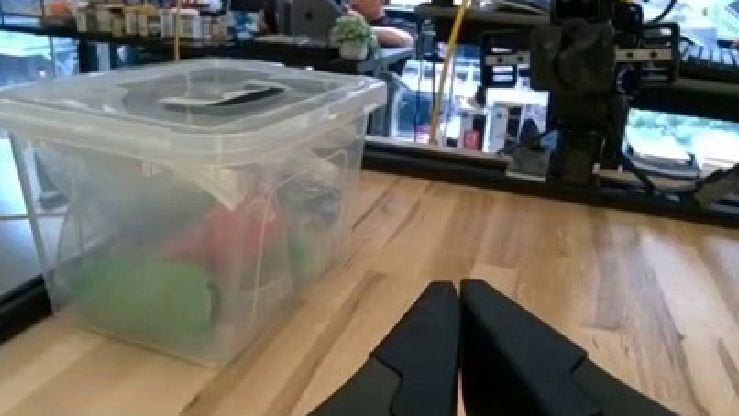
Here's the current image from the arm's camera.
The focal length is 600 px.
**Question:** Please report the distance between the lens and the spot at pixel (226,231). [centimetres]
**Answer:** Around 37.1cm.

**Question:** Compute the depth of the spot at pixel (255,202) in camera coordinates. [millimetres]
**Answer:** Around 380mm.

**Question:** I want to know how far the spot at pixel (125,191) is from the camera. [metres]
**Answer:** Around 0.383m.

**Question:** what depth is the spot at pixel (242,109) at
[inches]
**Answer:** Around 16.0in.

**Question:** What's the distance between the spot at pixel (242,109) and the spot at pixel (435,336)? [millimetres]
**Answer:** Around 349mm.

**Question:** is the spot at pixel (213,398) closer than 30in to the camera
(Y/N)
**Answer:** Y.

